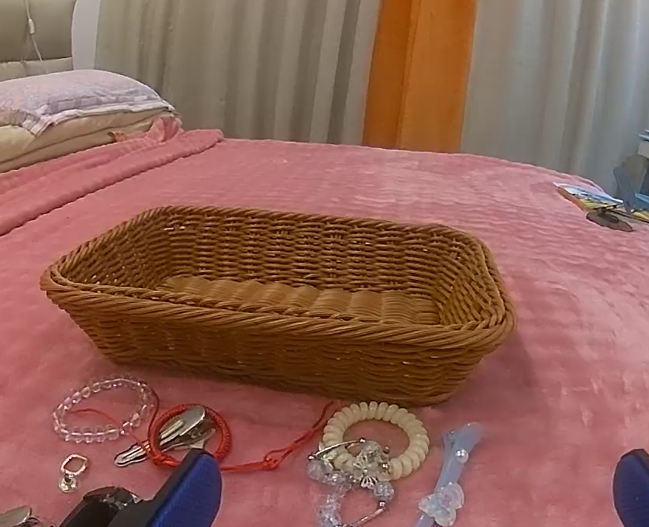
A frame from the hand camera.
Of the spot at pixel [53, 258] and the spot at pixel [335, 70], the one with the larger depth is the spot at pixel [335, 70].
The nearer to the camera, of the spot at pixel [526, 90] and the spot at pixel [262, 266], is the spot at pixel [262, 266].
Looking through the camera, the spot at pixel [626, 175] is about 187.1 centimeters away.
From the look of it, the spot at pixel [284, 253] is 40.4 centimeters from the camera.
As the crow flies, the spot at pixel [487, 180] to the spot at pixel [262, 266] is 78.9 centimeters.
The estimated depth of the spot at pixel [487, 180] from the camera is 104.5 centimeters.
